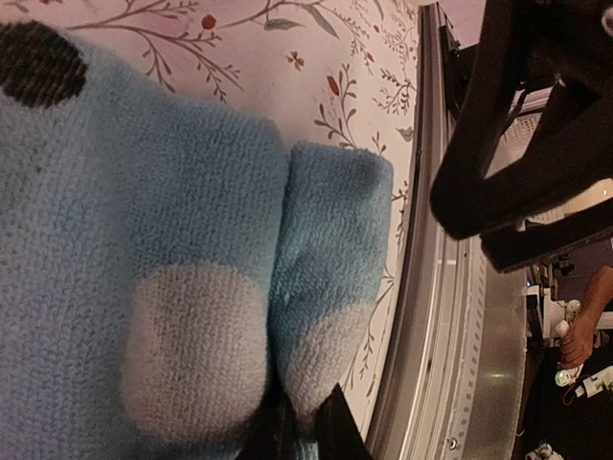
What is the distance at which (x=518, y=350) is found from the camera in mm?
447

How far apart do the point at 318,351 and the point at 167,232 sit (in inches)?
1.84

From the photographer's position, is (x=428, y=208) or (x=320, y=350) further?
(x=428, y=208)

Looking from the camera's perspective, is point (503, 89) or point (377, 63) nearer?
point (503, 89)

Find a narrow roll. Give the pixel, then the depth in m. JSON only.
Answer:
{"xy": [329, 249], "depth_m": 0.087}

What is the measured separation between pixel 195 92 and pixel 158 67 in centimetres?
1.5

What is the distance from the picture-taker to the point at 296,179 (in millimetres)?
90

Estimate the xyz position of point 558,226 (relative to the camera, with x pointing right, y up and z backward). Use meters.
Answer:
(0.083, 0.000, -0.084)

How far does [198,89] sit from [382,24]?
0.633 feet

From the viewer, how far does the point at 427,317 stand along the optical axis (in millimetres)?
187

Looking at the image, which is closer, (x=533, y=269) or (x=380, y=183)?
(x=380, y=183)

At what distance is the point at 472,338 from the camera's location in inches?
9.53

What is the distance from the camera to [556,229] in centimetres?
8.4

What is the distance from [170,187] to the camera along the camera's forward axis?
6.8 centimetres

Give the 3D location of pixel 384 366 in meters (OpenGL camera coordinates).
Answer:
(0.041, -0.072, -0.152)

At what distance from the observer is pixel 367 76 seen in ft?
0.589

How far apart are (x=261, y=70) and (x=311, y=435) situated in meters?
0.125

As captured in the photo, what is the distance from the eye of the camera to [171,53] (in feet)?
0.292
